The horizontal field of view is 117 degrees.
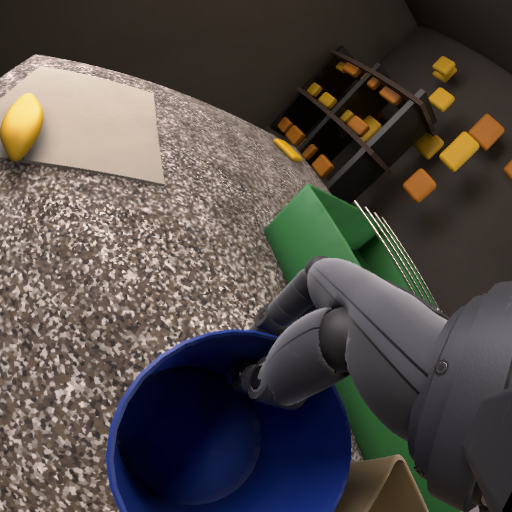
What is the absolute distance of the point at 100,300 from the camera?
0.717 ft

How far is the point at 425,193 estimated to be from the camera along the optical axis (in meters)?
1.077

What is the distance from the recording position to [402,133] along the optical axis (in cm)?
112.7

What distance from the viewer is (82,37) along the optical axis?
0.757 metres

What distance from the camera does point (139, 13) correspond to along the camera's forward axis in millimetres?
795

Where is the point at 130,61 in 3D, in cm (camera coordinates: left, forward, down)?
(74.3, 103.0, -115.1)

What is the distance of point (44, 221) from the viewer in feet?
0.710

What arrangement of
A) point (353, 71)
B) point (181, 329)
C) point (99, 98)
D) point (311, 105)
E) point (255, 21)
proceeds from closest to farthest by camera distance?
point (181, 329) < point (99, 98) < point (255, 21) < point (353, 71) < point (311, 105)

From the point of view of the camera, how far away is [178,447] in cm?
13.6

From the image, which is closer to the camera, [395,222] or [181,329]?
[181,329]

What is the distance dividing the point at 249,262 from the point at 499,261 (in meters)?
1.474

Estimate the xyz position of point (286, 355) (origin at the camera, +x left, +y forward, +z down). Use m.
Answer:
(-0.012, 0.089, 0.038)

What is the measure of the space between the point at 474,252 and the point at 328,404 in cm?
153.3

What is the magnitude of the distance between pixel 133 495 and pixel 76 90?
2.254 ft

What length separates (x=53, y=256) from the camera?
0.676 ft

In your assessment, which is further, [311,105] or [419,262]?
[311,105]

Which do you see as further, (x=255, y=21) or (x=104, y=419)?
(x=255, y=21)

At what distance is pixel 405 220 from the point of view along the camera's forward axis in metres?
1.403

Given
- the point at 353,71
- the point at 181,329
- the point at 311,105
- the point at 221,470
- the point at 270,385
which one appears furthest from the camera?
the point at 311,105

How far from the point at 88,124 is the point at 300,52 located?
1.657 meters

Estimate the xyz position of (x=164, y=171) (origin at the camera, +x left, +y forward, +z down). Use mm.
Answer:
(164, 409, -151)

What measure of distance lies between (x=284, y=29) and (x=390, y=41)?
0.988 m

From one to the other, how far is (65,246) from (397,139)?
1.532 meters
